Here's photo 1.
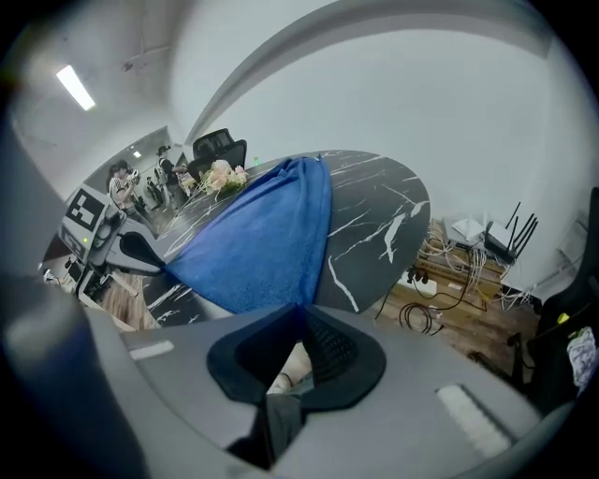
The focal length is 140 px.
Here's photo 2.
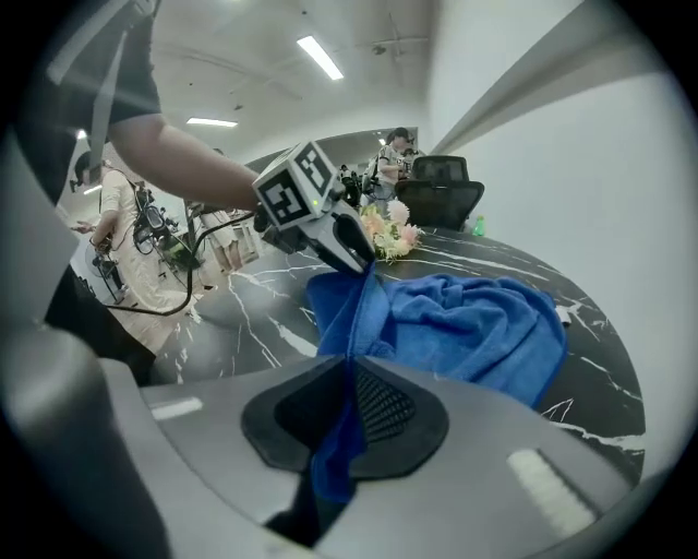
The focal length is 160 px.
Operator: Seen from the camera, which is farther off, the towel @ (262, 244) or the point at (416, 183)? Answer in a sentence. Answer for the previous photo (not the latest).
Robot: That would be the point at (416, 183).
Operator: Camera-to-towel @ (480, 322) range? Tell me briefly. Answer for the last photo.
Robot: Maybe 5.7 in.
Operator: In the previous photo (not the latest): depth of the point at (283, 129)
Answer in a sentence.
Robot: The camera is 37.7 in from the point at (283, 129).
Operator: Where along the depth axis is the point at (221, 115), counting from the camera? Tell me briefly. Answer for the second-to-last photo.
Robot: Close to 49.2 in.
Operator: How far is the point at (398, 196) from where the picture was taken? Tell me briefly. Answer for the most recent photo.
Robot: Estimated at 36.4 in.
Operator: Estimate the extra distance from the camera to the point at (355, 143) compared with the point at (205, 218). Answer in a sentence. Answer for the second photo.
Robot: Depth difference is 82.0 in.
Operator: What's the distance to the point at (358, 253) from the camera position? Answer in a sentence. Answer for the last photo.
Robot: It's roughly 10.9 in from the lens.
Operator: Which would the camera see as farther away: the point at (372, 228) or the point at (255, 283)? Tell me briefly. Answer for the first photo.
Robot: the point at (372, 228)
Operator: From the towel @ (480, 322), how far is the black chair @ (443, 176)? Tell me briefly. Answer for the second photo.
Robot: Somewhere around 35.1 in.
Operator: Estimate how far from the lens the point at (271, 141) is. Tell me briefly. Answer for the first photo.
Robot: Looks like 43.6 in.
